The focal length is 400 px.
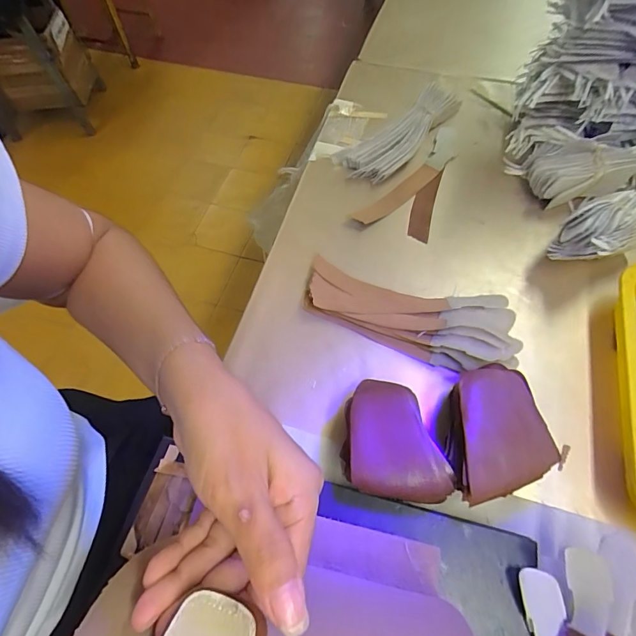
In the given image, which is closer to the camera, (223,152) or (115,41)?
(223,152)

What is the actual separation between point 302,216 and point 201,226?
3.290 ft

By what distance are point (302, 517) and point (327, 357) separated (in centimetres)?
21.7

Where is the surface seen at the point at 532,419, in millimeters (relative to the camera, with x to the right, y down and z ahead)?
(168, 80, 315)

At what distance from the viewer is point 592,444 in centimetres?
36.5

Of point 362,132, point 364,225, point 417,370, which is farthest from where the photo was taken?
point 362,132

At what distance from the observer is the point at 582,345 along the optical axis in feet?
1.35

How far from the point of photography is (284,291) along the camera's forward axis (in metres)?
0.43

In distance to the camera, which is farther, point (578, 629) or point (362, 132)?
point (362, 132)

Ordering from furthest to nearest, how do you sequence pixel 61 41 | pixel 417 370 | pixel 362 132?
pixel 61 41, pixel 362 132, pixel 417 370

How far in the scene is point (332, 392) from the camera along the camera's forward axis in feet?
1.26

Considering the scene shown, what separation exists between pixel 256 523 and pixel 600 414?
1.172 ft

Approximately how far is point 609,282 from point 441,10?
0.75 m

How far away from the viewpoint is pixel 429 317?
0.41 m

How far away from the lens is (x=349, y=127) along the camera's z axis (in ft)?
1.86

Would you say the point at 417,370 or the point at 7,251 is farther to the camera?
the point at 417,370

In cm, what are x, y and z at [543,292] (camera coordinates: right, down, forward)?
(24.3, -2.7, 43.6)

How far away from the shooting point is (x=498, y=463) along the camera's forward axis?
0.30 meters

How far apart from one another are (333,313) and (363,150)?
239mm

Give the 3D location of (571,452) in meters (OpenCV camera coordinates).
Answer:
(0.224, 0.119, 0.357)

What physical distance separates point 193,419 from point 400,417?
174 mm

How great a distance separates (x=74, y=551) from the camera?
0.989 feet

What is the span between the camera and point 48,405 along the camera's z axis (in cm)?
23.3
